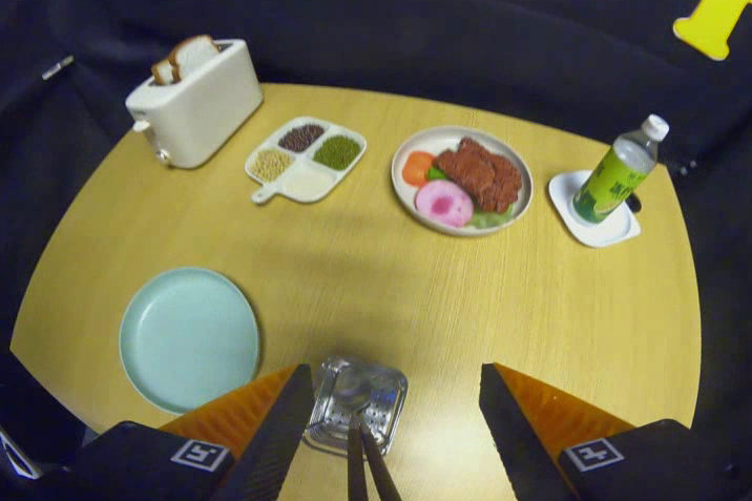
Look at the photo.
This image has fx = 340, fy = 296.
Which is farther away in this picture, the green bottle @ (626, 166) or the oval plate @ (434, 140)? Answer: the oval plate
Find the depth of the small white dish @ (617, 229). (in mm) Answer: approx. 424 mm
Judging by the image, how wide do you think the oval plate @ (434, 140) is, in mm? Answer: approx. 198 mm
